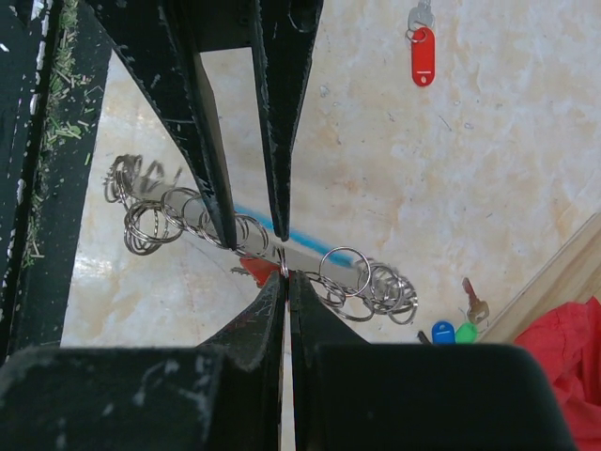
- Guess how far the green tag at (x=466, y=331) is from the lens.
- About 37 centimeters.
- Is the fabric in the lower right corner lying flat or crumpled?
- Crumpled.
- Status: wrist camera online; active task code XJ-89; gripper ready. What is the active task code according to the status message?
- The active task code is XJ-89.
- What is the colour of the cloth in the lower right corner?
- The cloth is red.
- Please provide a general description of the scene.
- A row of metal rings is seen in the centre of the view, with dark gripper-like parts above and below it, over a pale, worn surface. Small coloured tags and a key lie on the surface around it. A piece of red fabric and a wooden strip are visible towards the lower right.
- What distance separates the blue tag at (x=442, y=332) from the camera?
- About 37 centimeters.
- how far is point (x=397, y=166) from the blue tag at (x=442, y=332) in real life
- About 17 centimeters.
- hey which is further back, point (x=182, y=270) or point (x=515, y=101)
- Point (x=515, y=101).
